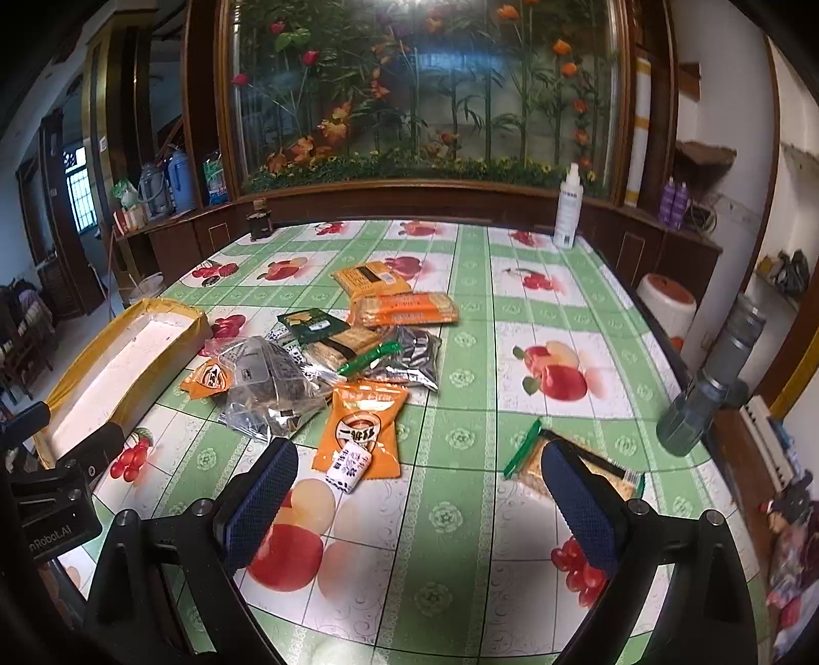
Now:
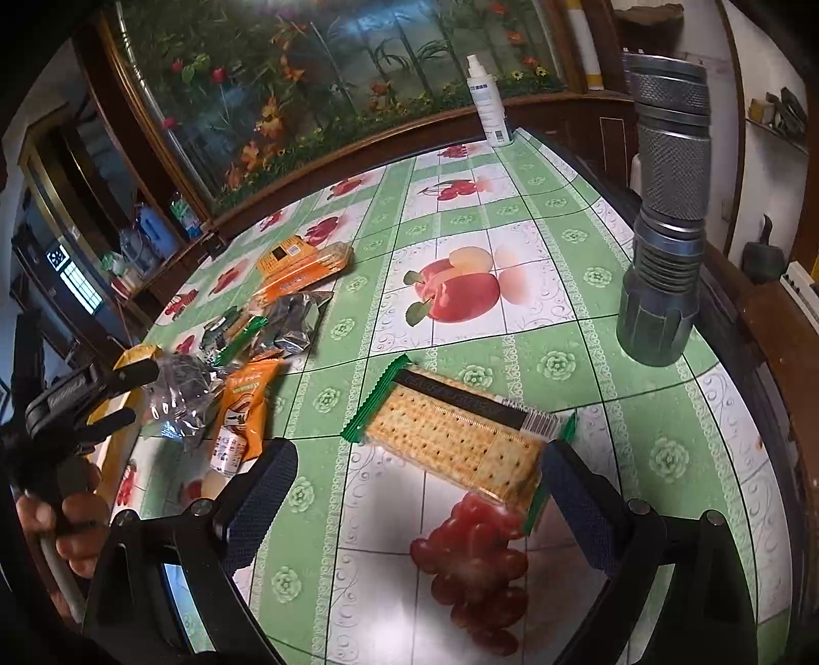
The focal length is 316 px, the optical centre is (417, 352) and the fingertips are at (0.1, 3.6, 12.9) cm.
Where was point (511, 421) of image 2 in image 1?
[618, 474]
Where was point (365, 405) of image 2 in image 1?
[520, 450]
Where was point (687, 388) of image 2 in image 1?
[691, 471]
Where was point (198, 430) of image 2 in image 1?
[289, 432]
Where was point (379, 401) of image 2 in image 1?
[533, 449]
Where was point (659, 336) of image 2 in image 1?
[686, 440]
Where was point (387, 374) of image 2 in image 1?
[532, 430]
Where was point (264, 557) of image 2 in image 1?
[403, 575]
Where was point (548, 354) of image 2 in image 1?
[621, 437]
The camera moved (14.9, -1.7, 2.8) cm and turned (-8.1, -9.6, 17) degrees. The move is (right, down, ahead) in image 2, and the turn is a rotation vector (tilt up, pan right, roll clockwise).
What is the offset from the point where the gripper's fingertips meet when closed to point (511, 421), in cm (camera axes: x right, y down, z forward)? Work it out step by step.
Match in image 1: (618, 474)
Lens distortion: too large to triangulate
Depth by eye ≈ 13.4 cm
Right of the camera ≈ 4.2 cm
Down from the camera ≈ 3.1 cm
From the fingertips = (right, down, depth) − fingertips = (4.2, 3.1, 13.4) − (0.1, 3.6, 12.9) = (4.1, -0.5, 0.5) cm
If I closed now, would that point be between the fingertips? maybe
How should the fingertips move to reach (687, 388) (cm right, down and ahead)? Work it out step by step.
Match in image 1: (691, 471)
Lens distortion: too large to triangulate
Depth by eye ≈ 12.3 cm
Right of the camera ≈ 14.6 cm
Down from the camera ≈ 2.0 cm
From the fingertips = (right, down, depth) − fingertips = (14.6, 2.0, 12.3) − (0.1, 3.6, 12.9) = (14.5, -1.6, -0.6) cm
If I closed now, would that point be between the fingertips? no
